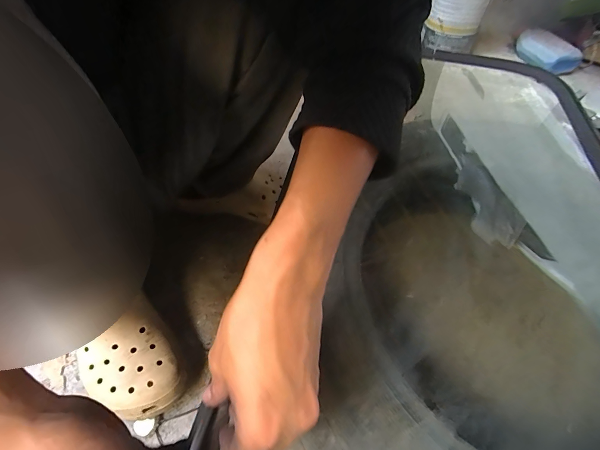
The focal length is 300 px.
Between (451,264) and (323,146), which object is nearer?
(323,146)

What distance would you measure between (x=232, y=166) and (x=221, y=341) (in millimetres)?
304

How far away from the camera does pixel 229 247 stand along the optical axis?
486 mm

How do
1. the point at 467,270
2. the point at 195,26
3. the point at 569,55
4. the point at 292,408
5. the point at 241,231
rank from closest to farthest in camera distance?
the point at 292,408 < the point at 195,26 < the point at 241,231 < the point at 467,270 < the point at 569,55

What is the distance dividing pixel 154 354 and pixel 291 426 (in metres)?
0.269

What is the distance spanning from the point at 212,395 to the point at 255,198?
0.341m

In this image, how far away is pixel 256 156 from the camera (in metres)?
0.413

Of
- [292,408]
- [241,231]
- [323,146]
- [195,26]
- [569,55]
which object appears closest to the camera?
[292,408]

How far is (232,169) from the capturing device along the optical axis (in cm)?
43.3

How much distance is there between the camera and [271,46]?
0.216 meters

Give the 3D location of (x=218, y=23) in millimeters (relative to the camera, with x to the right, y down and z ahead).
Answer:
(-58, -142, 208)

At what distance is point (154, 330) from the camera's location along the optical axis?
36.9 centimetres

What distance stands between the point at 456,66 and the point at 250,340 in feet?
2.022

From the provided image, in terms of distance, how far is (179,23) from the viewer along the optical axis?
0.219 m

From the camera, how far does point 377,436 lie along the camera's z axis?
210 mm

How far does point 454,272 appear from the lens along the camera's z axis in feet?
2.039

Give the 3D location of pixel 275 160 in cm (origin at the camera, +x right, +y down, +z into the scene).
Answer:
(-5.5, -14.1, 64.3)

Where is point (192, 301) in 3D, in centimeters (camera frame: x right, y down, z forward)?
(-16.3, 11.4, 44.3)

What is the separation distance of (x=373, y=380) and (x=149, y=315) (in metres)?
0.296

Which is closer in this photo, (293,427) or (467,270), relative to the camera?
(293,427)

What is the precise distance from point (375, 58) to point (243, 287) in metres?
0.159

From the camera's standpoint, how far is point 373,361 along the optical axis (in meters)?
0.257

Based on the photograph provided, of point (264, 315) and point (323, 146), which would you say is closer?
point (264, 315)
